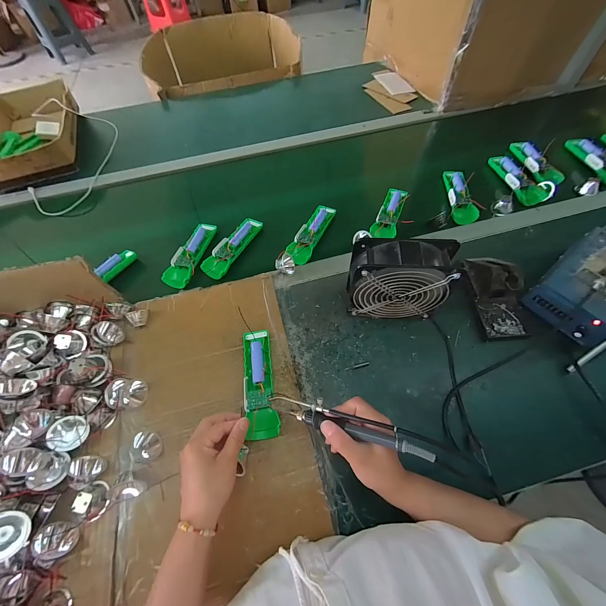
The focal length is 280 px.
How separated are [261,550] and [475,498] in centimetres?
24.9

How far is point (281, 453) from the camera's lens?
37.8 cm

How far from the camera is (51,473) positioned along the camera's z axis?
35.8 centimetres

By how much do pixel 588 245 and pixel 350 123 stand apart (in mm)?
569

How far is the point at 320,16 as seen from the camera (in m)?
1.810

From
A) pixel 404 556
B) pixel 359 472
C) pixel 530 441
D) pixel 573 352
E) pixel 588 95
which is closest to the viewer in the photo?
pixel 404 556

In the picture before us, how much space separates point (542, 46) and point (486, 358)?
66.9 centimetres

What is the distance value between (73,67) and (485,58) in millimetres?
2591

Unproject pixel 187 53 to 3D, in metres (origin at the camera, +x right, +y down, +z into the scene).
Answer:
(-0.444, -0.960, 1.064)

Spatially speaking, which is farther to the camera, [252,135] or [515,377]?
[252,135]

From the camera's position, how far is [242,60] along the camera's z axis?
3.598 ft

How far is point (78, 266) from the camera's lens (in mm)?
413

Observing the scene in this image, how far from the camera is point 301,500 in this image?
350 millimetres

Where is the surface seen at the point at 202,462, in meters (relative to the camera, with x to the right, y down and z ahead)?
(-0.110, 0.175, 0.303)

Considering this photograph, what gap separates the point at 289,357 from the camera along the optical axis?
0.450m

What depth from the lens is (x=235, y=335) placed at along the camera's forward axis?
46.9cm

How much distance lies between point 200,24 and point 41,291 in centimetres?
115.3

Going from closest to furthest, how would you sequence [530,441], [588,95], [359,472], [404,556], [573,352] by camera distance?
[404,556]
[359,472]
[573,352]
[530,441]
[588,95]

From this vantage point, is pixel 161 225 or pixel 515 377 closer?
pixel 515 377

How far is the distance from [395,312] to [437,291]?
0.265ft

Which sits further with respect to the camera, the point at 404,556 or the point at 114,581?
the point at 114,581

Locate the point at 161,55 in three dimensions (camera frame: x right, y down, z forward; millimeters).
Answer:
(-498, -871, 971)

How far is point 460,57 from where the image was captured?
0.584 m
